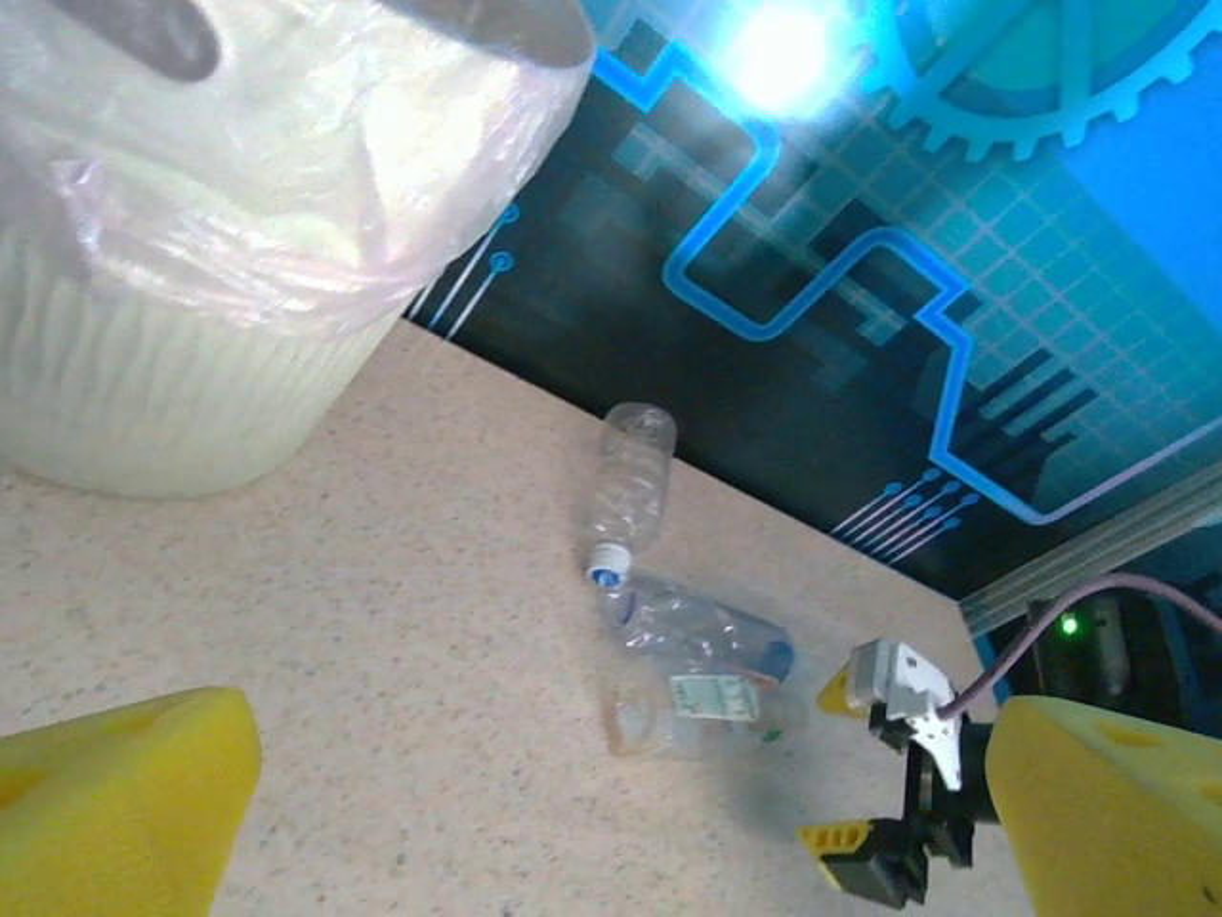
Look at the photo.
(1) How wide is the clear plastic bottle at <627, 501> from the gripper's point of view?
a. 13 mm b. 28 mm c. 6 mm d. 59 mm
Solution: d.
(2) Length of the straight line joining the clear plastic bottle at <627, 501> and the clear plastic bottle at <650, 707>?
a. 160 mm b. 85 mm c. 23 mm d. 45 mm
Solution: a.
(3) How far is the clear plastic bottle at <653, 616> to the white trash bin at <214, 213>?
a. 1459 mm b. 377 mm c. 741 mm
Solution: b.
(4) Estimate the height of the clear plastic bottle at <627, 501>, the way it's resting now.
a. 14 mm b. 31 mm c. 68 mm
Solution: c.
